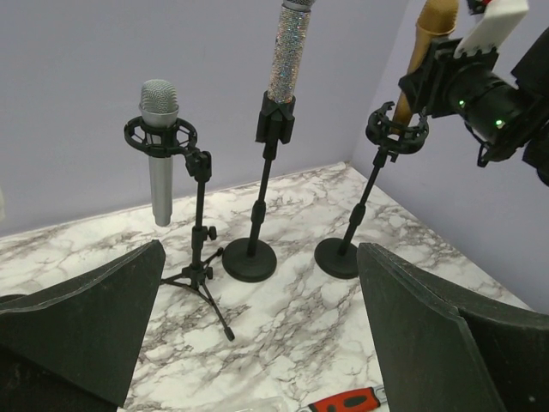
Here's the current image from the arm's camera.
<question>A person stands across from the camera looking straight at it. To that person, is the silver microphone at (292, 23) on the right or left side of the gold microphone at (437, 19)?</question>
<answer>Right</answer>
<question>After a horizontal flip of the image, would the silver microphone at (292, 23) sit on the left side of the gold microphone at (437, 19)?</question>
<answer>No</answer>
